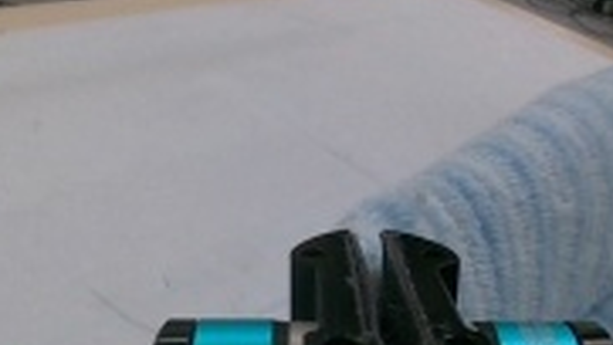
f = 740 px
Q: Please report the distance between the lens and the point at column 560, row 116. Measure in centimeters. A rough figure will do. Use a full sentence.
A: Measured from the camera, the point at column 560, row 116 is 21 centimeters away.
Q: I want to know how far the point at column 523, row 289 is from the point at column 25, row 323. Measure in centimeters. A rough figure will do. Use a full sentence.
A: The distance of the point at column 523, row 289 from the point at column 25, row 323 is about 14 centimeters.
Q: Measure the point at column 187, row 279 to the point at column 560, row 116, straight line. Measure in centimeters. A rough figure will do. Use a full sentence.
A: The 3D distance between the point at column 187, row 279 and the point at column 560, row 116 comes to 13 centimeters.
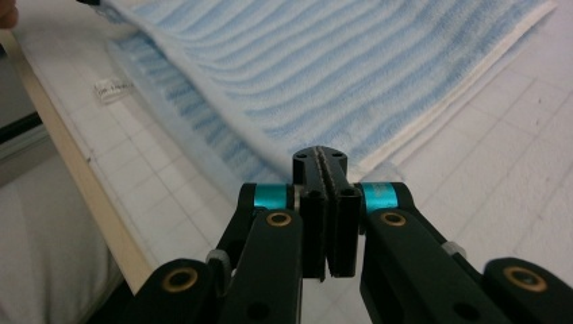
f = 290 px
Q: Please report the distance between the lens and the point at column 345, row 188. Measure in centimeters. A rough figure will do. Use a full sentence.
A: Measured from the camera, the point at column 345, row 188 is 8 centimeters away.
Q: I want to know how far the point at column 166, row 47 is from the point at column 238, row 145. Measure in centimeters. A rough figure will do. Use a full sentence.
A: The distance of the point at column 166, row 47 from the point at column 238, row 145 is about 13 centimeters.
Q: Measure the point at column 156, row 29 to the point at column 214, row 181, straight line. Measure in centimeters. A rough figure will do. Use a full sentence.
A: The 3D distance between the point at column 156, row 29 and the point at column 214, row 181 comes to 17 centimeters.
